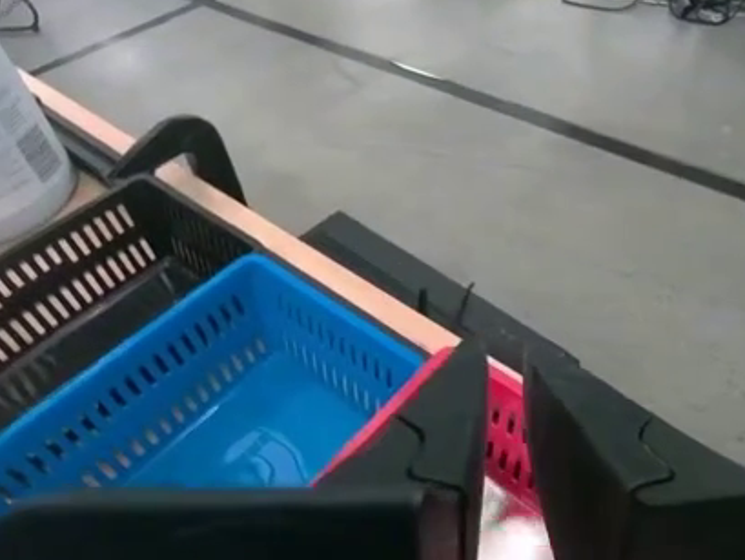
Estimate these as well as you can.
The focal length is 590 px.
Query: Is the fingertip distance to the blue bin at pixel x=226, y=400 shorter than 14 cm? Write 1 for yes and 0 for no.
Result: 0
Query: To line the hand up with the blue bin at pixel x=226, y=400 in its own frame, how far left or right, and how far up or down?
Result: left 11.9 cm; down 10.7 cm
